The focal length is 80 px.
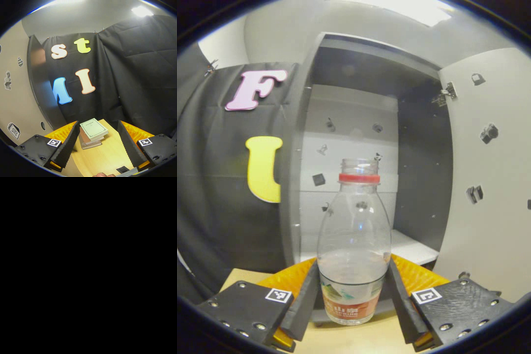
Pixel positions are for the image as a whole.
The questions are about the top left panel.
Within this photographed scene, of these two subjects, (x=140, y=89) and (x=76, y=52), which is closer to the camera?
(x=140, y=89)

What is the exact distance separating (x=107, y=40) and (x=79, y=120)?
0.549 m

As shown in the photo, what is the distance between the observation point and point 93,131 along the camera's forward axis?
25.4 cm

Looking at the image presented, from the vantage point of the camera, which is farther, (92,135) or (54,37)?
(54,37)

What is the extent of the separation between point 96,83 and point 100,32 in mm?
402

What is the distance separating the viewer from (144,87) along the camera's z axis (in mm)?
270

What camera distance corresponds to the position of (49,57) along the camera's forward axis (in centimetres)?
35.3

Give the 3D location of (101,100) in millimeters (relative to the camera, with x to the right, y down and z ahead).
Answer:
(73, 79, 439)

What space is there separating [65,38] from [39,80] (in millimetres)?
391

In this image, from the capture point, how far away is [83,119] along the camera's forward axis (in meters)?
0.413

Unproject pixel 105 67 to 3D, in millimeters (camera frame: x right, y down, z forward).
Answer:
(89, -131, 413)

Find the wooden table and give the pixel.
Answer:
(103, 154)

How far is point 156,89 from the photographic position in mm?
228

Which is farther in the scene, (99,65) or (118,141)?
(99,65)

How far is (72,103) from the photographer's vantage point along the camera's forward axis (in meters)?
0.396

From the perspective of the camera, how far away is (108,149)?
192mm

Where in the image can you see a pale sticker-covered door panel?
(6, 103)

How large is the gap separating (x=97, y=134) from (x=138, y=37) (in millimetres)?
488

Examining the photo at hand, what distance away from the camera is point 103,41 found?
39.6 centimetres
